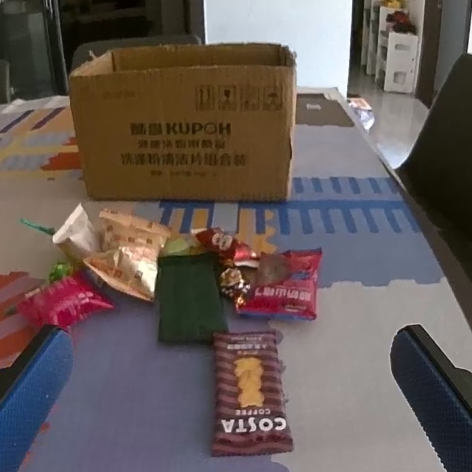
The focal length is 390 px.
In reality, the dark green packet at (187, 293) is 5.0 cm wide.
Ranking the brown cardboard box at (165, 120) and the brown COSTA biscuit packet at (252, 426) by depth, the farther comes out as the brown cardboard box.
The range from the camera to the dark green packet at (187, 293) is 29.7 cm.
